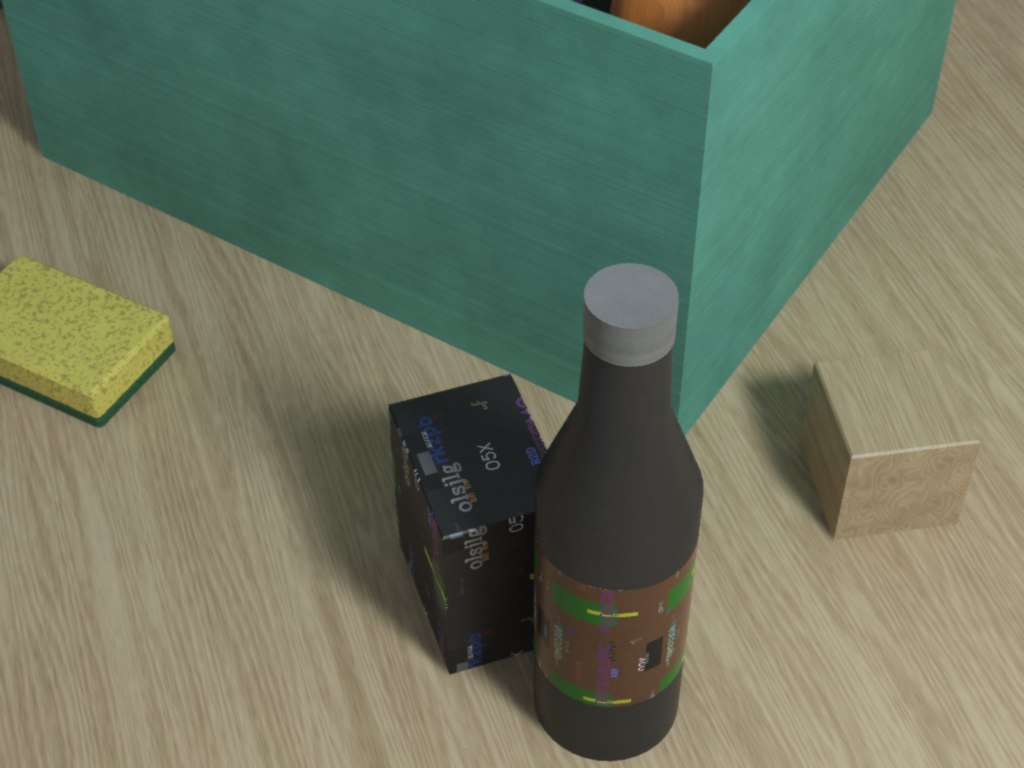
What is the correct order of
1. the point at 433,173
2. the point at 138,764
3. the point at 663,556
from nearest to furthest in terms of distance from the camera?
the point at 663,556 → the point at 138,764 → the point at 433,173

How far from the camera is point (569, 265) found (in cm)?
76.9

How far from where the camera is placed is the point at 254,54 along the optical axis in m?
0.798

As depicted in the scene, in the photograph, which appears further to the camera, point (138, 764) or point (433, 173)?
point (433, 173)

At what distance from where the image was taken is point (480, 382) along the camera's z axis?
71.2 cm

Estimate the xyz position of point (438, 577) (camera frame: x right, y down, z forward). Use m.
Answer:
(-0.029, 0.077, 0.688)

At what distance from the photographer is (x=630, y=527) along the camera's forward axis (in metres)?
0.592

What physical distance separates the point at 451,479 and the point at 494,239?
0.151 m

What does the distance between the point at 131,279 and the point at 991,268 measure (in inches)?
17.45

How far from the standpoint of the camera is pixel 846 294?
88.1 cm

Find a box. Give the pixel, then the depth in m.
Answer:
(469, 515), 0.664 m

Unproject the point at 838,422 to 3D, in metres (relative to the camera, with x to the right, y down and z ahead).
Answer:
(0.141, 0.017, 0.745)

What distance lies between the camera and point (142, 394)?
835 millimetres

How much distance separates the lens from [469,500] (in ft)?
2.197

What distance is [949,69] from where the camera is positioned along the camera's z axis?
1009mm

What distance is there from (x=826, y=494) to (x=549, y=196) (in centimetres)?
18.2

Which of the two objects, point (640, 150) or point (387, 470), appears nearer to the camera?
point (640, 150)

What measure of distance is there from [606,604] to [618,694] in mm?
58
